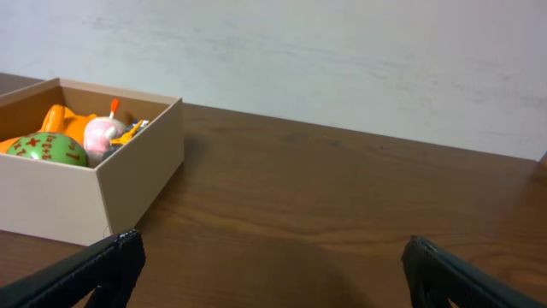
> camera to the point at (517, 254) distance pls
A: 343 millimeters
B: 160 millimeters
A
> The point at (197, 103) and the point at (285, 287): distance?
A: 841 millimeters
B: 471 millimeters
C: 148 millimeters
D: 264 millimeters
B
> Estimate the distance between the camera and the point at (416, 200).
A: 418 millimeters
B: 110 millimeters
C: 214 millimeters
A
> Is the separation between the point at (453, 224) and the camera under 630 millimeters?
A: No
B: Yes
B
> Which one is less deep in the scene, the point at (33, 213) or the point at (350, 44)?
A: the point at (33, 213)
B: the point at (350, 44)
A
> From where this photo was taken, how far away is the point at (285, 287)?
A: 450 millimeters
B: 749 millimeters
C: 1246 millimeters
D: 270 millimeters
D
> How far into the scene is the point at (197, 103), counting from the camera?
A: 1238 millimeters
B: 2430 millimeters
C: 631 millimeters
C
